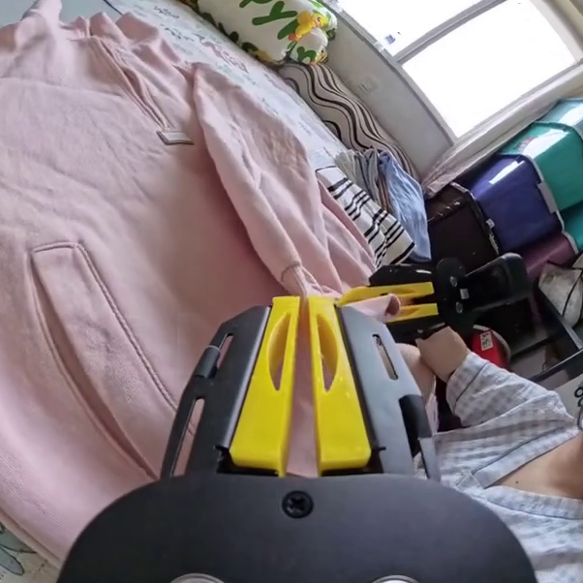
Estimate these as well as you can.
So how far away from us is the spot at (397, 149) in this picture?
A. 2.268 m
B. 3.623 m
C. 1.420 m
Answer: C
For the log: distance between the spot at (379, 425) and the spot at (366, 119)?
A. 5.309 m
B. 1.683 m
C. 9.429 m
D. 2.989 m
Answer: B
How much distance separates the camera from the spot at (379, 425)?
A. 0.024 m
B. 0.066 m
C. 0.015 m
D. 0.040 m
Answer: B
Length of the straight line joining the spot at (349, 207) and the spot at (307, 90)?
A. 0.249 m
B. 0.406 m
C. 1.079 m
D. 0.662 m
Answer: C
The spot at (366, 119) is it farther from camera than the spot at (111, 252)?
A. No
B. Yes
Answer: B
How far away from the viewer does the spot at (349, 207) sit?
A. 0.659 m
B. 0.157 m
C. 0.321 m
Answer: A
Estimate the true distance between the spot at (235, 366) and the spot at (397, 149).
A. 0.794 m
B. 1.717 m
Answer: B
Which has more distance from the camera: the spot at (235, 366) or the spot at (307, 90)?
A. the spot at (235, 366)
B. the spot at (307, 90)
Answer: B
